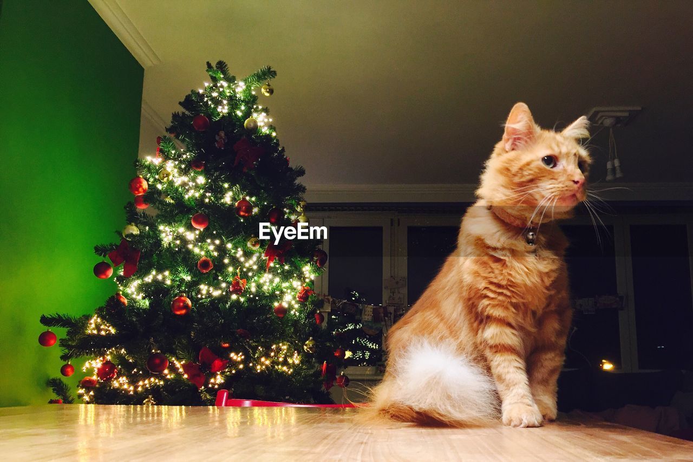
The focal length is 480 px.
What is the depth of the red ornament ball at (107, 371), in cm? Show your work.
Endpoints: (97, 370), (117, 370)
Real size ~ 6.4 cm
Apparent size = 117 - 97 = 20 px
Distance = focal length * real size / apparent size = 480 * 6.4 / 20 = 153.6 cm
